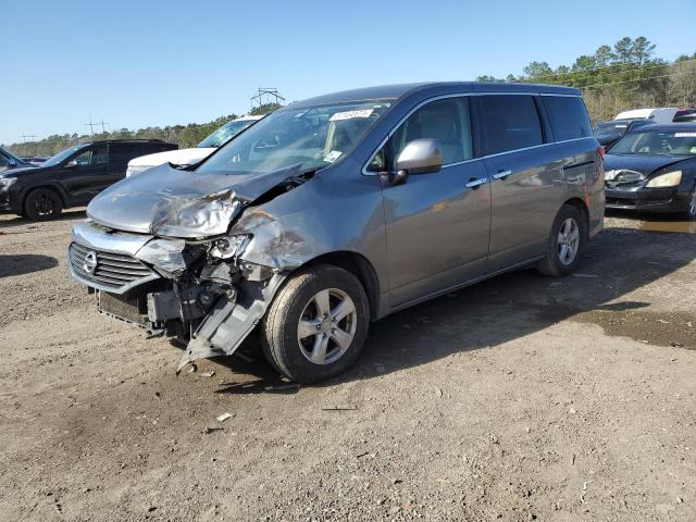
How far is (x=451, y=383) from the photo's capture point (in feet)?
13.0

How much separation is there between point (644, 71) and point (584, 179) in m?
47.0

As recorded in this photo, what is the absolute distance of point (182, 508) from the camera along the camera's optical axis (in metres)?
2.80

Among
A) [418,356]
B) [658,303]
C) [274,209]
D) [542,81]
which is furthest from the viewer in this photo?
[542,81]

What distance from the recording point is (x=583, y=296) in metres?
5.84

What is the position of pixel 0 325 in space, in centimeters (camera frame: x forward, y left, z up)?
(560, 322, -60)

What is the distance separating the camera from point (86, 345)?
498cm

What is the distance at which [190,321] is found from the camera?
3.85 meters

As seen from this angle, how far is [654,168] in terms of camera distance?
935 centimetres

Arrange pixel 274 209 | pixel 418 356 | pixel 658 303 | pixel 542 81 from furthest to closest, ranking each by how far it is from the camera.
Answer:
pixel 542 81, pixel 658 303, pixel 418 356, pixel 274 209

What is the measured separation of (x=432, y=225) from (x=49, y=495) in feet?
9.92

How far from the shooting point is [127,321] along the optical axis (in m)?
4.07

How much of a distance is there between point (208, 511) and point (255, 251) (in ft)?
4.95

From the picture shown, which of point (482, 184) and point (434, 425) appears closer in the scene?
point (434, 425)

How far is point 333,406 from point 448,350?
1.21m

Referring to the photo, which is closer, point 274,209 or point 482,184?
point 274,209

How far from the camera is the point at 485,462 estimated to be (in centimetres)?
306

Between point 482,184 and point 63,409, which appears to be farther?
point 482,184

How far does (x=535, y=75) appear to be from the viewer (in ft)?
203

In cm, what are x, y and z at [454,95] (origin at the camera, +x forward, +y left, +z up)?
(506, -89, 139)

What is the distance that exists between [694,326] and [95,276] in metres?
4.63

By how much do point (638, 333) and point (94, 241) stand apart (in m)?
4.16

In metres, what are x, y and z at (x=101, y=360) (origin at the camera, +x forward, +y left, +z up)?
(4.64, 1.89, -0.77)
